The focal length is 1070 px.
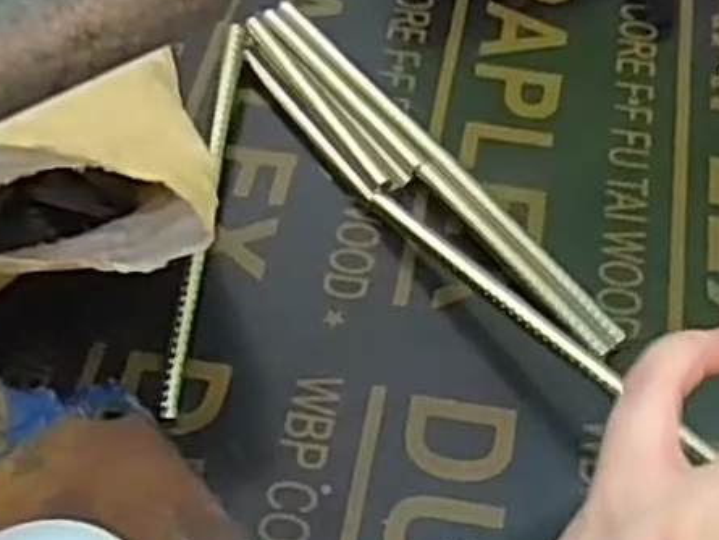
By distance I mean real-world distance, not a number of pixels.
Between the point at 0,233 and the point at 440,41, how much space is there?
7.90 inches

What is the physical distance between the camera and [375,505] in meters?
0.344

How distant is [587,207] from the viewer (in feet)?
1.332

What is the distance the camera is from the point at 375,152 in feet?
1.339

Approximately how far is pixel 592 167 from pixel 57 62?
290mm

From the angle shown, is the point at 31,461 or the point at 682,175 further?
the point at 682,175

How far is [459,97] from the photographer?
437 mm

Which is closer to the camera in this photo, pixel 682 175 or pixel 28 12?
pixel 28 12

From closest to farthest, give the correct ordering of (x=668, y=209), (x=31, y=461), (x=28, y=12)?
(x=28, y=12), (x=31, y=461), (x=668, y=209)

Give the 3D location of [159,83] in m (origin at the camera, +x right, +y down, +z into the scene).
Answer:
(-0.067, -0.063, 0.369)

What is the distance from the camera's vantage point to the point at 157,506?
0.312 meters

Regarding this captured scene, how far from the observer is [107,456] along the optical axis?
0.321 metres

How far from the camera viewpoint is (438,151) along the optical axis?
1.337 feet

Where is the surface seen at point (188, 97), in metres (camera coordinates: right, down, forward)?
(-0.068, -0.069, 0.438)

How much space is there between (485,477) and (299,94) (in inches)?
6.69

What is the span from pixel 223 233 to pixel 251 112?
6.3cm

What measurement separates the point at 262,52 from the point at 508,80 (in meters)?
0.101

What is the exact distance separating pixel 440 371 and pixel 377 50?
150mm

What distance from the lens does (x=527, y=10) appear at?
1.520ft

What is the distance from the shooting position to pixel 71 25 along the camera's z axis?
15.9cm

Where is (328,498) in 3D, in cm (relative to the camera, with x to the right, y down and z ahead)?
(-0.9, 7.3, 34.5)

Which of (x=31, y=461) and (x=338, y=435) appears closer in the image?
(x=31, y=461)

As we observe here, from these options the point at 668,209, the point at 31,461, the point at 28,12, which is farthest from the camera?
the point at 668,209
